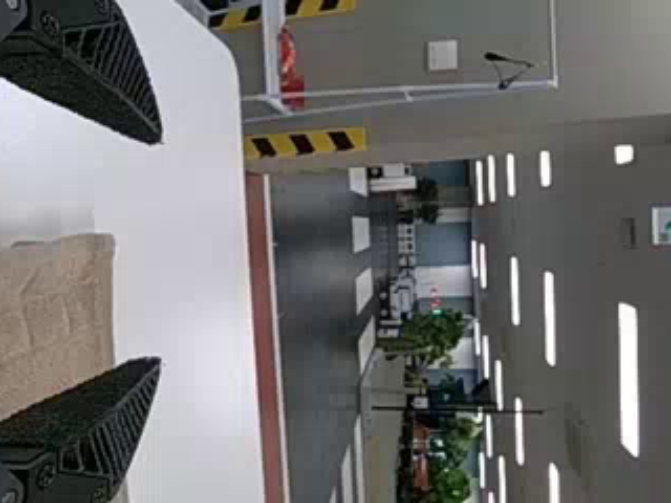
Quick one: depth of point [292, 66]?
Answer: roughly 192 centimeters
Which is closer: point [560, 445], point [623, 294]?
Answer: point [623, 294]
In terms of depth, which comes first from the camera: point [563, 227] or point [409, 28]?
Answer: point [409, 28]
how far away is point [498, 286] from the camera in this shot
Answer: roughly 878 centimeters
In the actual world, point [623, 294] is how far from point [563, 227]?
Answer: roughly 180 centimeters
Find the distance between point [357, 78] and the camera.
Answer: roughly 207 centimeters
